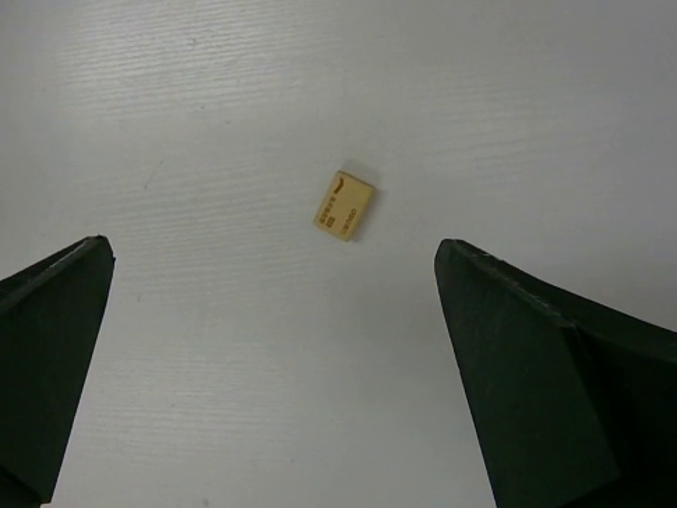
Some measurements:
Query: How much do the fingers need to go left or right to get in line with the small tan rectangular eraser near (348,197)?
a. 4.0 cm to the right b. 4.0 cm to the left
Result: a
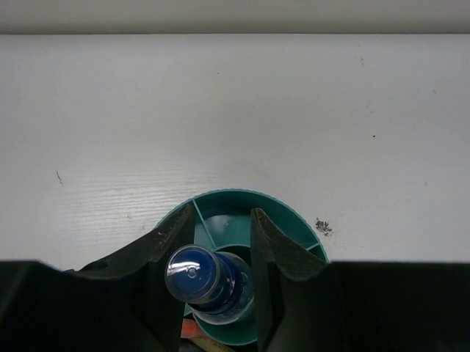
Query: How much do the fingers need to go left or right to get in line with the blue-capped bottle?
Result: 0.3 cm to the left
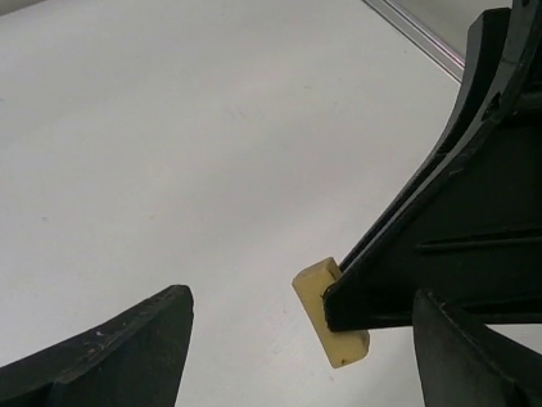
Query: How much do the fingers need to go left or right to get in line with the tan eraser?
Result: 1.4 cm to the right
